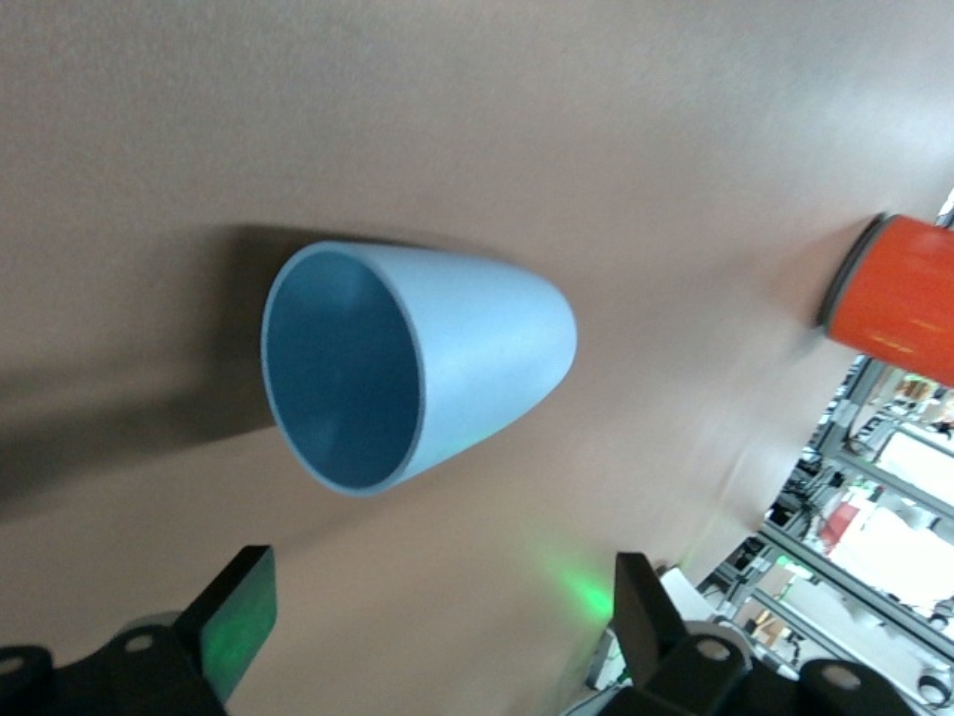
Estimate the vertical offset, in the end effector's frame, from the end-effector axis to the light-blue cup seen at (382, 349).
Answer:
Up: 6.2 cm
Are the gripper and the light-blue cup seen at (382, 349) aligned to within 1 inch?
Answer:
No
